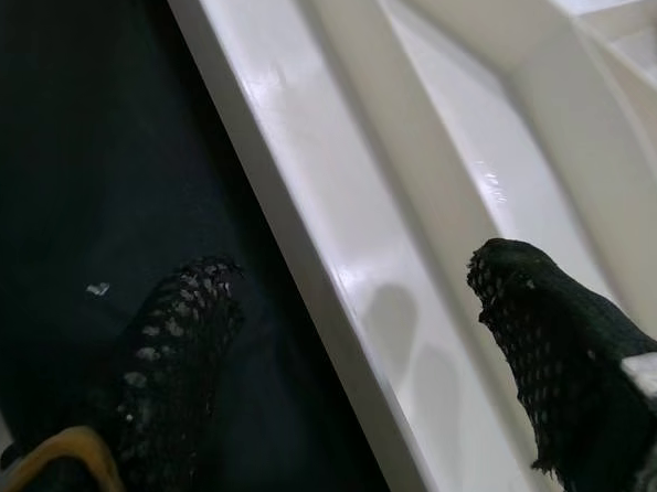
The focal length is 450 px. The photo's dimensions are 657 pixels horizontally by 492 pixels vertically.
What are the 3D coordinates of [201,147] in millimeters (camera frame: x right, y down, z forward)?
(-42, -32, 145)

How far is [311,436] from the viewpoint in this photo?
123 millimetres

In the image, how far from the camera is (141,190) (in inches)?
5.27

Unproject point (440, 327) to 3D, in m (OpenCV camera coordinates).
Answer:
(0.035, 0.026, 0.144)

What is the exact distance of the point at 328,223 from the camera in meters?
0.134

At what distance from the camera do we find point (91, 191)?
0.129m

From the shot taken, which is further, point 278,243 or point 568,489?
point 278,243

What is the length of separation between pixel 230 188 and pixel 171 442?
0.092 meters

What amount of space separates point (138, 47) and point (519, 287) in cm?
14.0

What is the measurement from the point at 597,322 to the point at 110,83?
14.7 cm

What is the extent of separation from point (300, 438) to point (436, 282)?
65 mm

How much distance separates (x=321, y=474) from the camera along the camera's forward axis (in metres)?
0.121

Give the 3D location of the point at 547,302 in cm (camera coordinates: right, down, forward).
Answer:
(3.6, 0.9, 7.3)

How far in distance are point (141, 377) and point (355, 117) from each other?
11.6 cm

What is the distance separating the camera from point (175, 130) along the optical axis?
14.4 cm

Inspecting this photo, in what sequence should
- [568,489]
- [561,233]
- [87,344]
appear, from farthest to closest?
[561,233] → [87,344] → [568,489]

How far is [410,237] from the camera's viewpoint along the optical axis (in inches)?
5.90

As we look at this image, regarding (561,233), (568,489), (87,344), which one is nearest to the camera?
(568,489)

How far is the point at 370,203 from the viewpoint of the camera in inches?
5.83

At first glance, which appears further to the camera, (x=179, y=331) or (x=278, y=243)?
(x=278, y=243)

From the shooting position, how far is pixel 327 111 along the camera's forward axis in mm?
148

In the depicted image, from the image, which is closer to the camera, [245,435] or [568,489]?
[568,489]

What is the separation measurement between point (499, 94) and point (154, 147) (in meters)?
0.143
